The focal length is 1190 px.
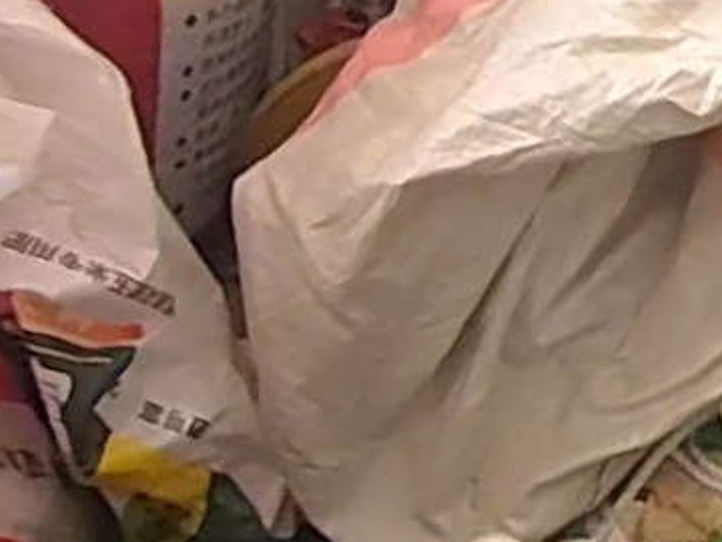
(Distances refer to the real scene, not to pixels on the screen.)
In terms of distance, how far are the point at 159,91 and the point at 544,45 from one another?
356 millimetres

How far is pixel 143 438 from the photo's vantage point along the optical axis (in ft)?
2.896

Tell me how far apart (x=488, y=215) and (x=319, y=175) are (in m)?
0.117

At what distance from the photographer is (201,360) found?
3.022 feet

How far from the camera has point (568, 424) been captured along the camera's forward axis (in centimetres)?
86.4

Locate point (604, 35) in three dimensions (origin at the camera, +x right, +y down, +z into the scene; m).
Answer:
(0.152, -0.146, 0.719)

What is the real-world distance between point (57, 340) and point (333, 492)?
22.6cm

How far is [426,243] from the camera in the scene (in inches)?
31.63

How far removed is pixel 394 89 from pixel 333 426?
247 millimetres

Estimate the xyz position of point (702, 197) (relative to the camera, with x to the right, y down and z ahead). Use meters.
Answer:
(0.246, -0.052, 0.831)

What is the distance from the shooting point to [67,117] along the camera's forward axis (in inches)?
28.38

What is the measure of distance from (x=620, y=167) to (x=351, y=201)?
0.202 meters

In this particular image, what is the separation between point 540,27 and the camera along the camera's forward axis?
0.752 metres

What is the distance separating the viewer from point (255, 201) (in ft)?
2.738

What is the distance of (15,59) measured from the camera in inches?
29.13

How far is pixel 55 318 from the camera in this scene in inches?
33.18

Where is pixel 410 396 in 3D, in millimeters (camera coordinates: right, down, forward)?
(39, 89, 888)
